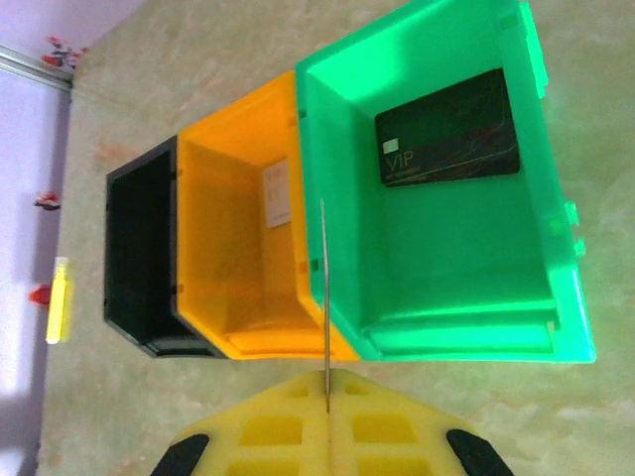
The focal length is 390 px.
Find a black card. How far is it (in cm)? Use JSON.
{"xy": [448, 129], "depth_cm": 24.4}
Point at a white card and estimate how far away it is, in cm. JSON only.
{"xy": [278, 193], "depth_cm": 32.9}
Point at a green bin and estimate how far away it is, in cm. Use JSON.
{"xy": [466, 332], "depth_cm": 18.9}
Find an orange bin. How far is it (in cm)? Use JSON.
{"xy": [228, 248], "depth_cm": 31.0}
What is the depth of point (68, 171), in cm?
64.0
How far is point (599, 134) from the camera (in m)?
0.202
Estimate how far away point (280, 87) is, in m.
0.240
